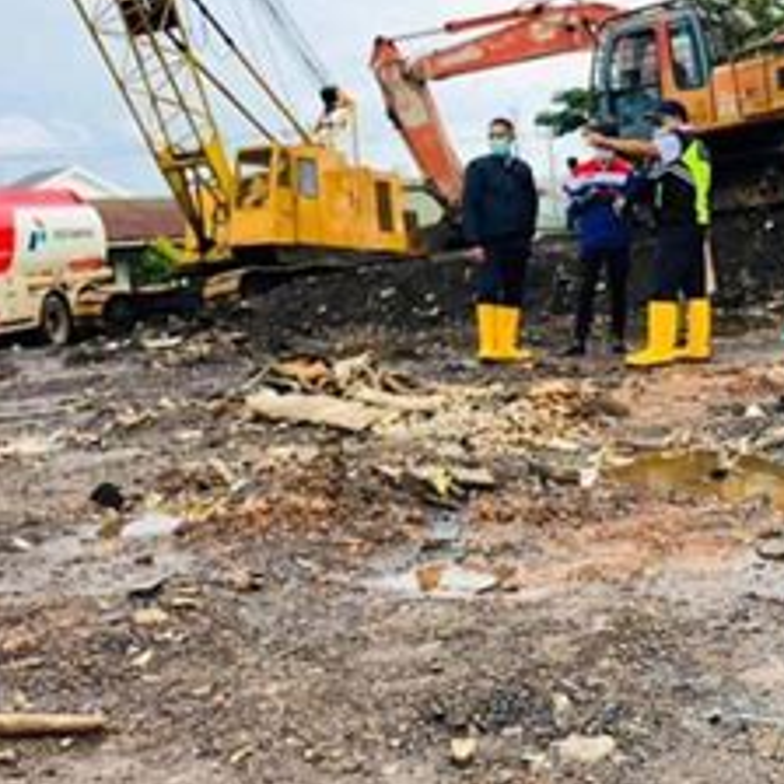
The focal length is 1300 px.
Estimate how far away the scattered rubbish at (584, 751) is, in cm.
239.8
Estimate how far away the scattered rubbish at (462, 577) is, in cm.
365.2
